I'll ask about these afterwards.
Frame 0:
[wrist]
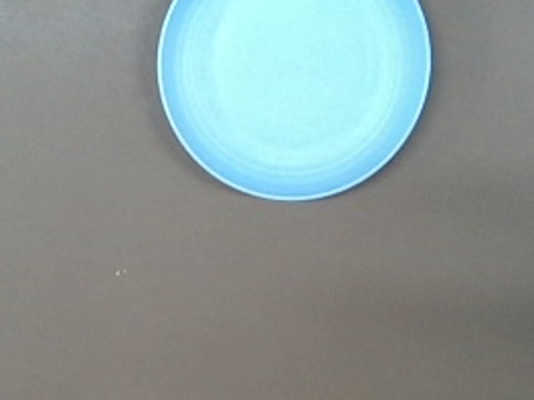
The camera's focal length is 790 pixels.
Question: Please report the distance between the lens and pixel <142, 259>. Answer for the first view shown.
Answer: about 0.626 m

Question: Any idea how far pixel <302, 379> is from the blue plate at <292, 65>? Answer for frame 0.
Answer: about 0.252 m

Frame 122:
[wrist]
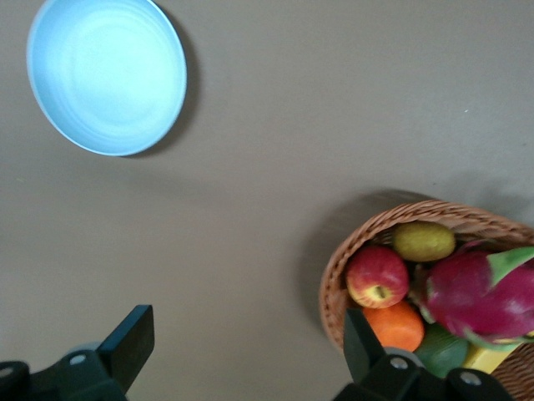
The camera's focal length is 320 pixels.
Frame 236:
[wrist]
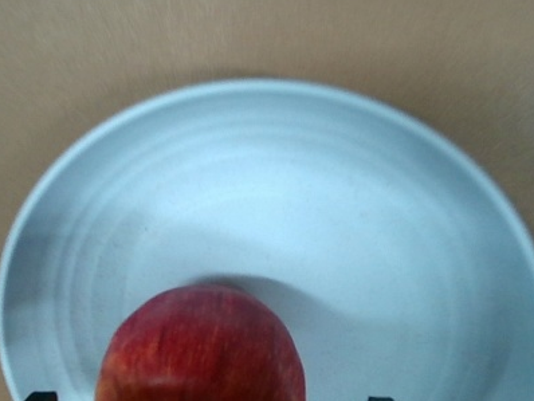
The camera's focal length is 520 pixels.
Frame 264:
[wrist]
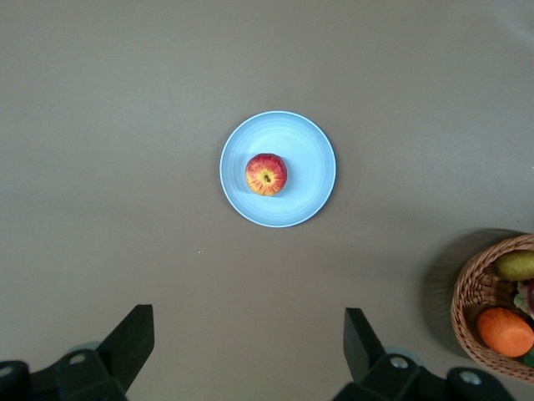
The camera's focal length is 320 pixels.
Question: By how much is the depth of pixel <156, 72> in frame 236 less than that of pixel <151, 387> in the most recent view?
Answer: 0.467 m

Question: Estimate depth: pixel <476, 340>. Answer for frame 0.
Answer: about 0.636 m

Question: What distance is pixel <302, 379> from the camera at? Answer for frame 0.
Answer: about 0.641 m

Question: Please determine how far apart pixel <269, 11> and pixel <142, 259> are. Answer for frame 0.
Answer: about 0.217 m

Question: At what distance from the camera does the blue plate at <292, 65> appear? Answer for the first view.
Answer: about 0.595 m

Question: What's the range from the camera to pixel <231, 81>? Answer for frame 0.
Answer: about 0.597 m

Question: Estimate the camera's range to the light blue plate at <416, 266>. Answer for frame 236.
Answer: about 0.187 m

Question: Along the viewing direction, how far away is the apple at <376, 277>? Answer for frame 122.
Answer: about 0.361 m

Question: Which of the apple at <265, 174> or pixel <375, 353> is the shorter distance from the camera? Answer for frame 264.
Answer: pixel <375, 353>

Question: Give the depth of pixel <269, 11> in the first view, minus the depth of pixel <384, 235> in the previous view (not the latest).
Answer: 0.402 m

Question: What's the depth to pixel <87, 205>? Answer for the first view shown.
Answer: about 0.618 m

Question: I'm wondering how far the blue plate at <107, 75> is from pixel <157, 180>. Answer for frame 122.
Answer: about 0.145 m

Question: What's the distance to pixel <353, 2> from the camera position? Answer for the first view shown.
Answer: about 0.585 m

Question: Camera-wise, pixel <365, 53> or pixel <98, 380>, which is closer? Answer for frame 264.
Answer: pixel <98, 380>

